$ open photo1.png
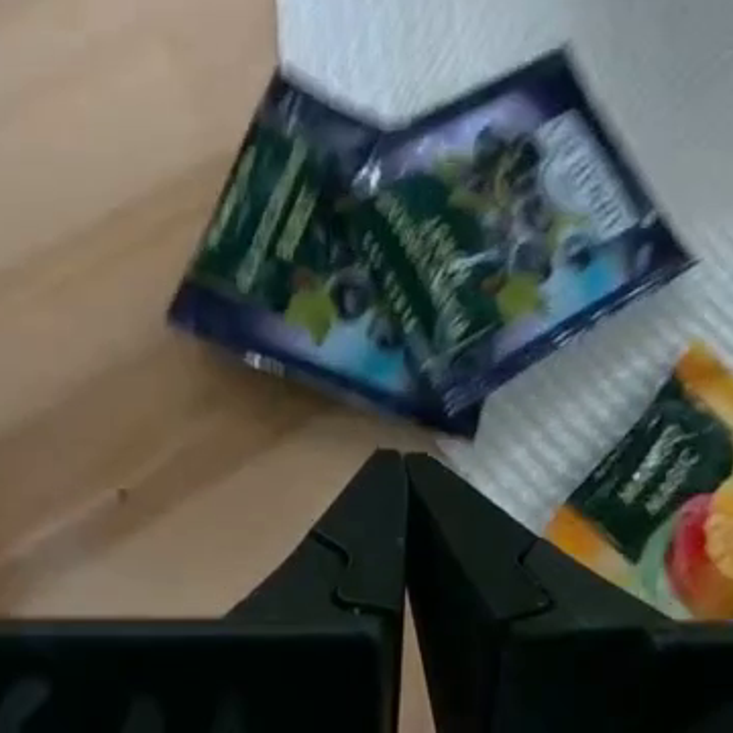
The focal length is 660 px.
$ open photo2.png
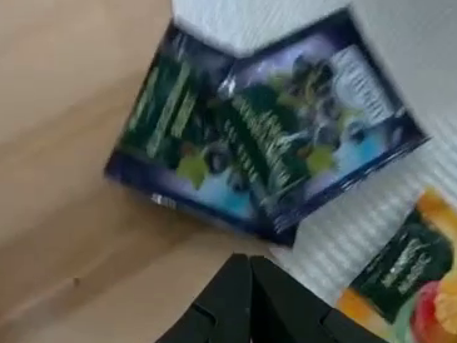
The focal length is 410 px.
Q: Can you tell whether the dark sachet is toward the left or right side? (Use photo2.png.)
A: right
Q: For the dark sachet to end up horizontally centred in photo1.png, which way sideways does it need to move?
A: left
